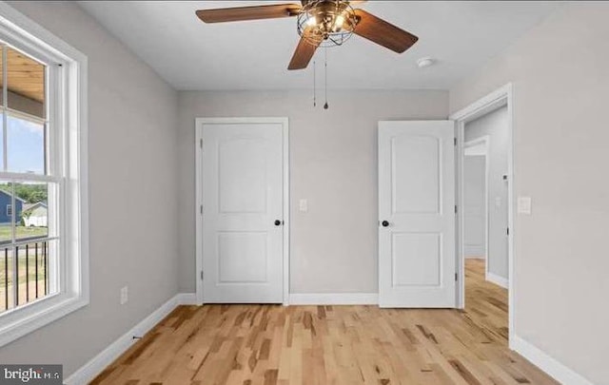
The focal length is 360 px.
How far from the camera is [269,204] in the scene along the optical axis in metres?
3.99

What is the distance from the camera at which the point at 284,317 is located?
3.55 metres

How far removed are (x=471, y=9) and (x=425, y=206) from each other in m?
2.05

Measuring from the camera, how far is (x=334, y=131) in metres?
4.01

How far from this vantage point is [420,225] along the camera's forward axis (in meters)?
3.84

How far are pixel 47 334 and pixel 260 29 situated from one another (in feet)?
7.62

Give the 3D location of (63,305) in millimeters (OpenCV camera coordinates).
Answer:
(-1413, 663, 2100)

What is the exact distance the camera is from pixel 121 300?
2773 mm

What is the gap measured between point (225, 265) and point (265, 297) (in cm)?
57

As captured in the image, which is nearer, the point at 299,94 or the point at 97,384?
the point at 97,384

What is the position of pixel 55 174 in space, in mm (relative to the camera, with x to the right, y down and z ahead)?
(-1524, -111, 2195)

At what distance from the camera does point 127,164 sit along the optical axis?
288 centimetres

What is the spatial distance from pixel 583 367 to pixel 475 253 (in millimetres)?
5074

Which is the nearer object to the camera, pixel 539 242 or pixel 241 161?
pixel 539 242

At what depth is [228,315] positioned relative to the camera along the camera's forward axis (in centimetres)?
364

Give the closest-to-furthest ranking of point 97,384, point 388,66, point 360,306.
point 97,384 < point 388,66 < point 360,306

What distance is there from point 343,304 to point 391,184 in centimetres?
142

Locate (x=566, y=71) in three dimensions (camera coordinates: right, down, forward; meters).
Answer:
(1.65, -0.76, 2.25)

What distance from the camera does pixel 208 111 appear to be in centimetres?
402

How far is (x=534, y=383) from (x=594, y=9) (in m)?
2.30

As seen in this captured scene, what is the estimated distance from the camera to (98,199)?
2475 millimetres

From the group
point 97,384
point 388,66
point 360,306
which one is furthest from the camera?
point 360,306
